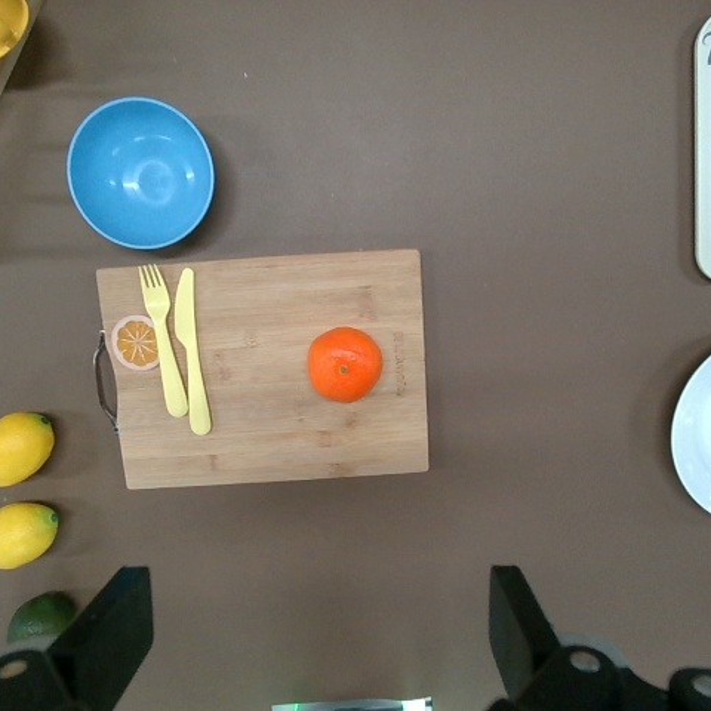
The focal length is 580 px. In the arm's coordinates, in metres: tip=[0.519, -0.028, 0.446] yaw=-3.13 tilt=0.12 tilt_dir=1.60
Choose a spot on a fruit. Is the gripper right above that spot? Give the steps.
Fruit: pixel (345, 359)
Where the gripper would land: (347, 341)
Offset right in the picture ≈ -0.001 m
Offset up in the picture ≈ -0.016 m
Picture right, in the arm's axes = (cos(yaw), sin(yaw)) = (cos(-3.13), sin(-3.13)) = (-1.000, -0.012)
Picture up, in the arm's axes = (-sin(yaw), cos(yaw)) = (0.012, -1.000)
Move = offset right × picture right + offset up × picture up = -0.001 × (-1.000, -0.012) + (-0.016) × (0.012, -1.000) = (0.001, 0.016) m
New position = tip + move = (0.519, -0.028) + (0.001, 0.016) = (0.520, -0.012) m
Length of the move = √(0.001² + 0.016²) = 0.016 m
Lined up (within 0.02 m)? 0.016 < 0.02, so yes
